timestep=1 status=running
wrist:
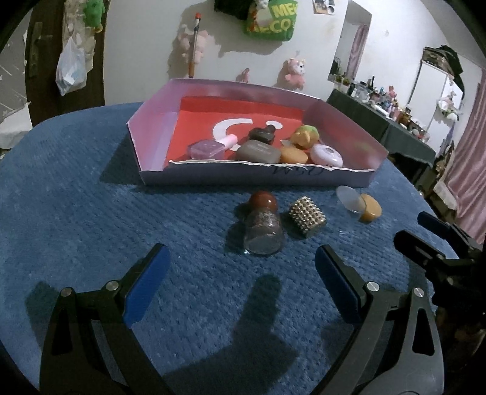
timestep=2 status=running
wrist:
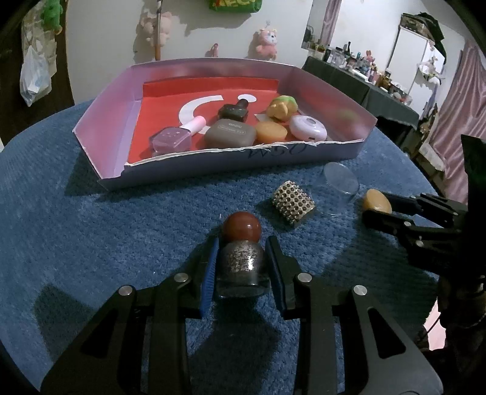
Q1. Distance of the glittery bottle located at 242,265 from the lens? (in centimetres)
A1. ~9.4 cm

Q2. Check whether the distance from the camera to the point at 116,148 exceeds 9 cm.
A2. yep

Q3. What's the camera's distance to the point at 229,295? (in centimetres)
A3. ~9.6 cm

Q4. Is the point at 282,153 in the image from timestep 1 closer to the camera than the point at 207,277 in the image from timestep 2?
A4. nope

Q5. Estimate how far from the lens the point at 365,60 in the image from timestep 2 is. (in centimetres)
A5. ~114.1 cm

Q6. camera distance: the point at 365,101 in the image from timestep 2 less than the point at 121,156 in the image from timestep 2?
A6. nope

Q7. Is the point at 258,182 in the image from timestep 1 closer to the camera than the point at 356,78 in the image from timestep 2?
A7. yep

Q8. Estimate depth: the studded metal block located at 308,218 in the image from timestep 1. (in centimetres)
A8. ~15.2 cm

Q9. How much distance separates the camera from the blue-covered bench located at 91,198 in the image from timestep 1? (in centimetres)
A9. ~14.5 cm

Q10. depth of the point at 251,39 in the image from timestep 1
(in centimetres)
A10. ~96.1 cm

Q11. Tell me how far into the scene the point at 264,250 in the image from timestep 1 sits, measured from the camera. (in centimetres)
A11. ~13.4 cm

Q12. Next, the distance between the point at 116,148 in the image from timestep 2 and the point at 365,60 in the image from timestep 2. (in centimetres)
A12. ~205.0 cm

